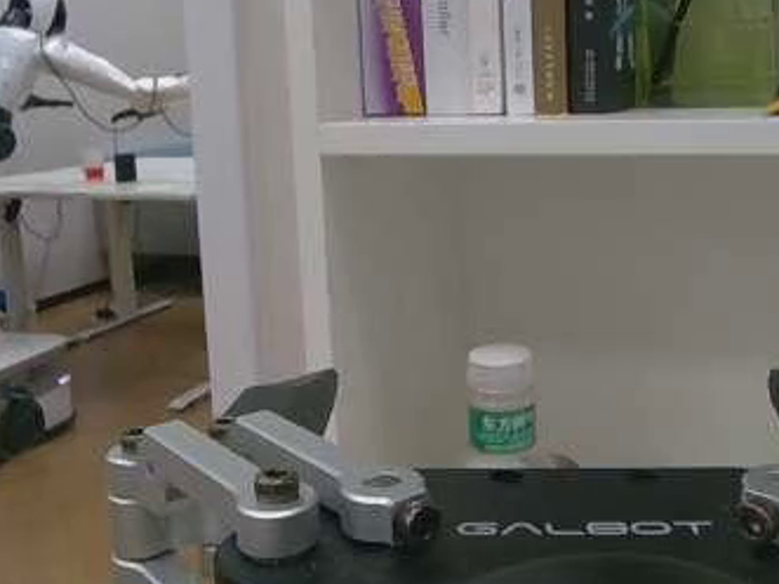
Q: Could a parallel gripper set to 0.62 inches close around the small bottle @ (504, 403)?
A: no
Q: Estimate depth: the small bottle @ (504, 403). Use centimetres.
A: 54.8
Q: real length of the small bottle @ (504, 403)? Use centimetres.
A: 6.5
